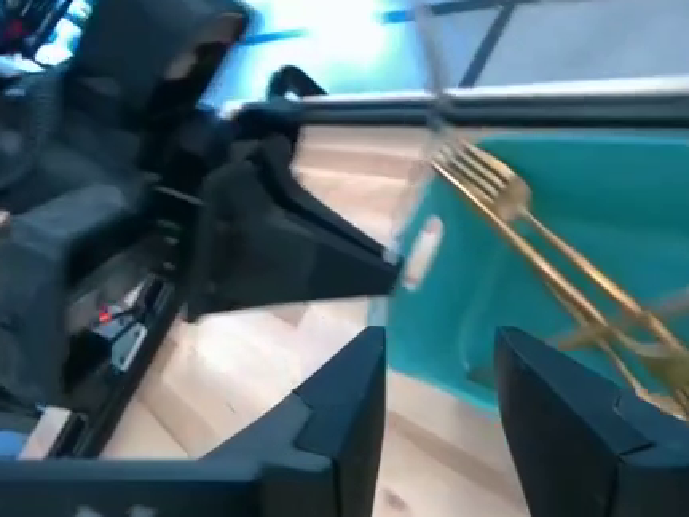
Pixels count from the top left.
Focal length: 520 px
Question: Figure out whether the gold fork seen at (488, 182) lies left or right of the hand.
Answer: Right.

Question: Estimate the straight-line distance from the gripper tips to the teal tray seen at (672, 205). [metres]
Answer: 0.218 metres.

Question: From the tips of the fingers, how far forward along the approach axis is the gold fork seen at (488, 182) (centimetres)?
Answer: 20.6 centimetres.

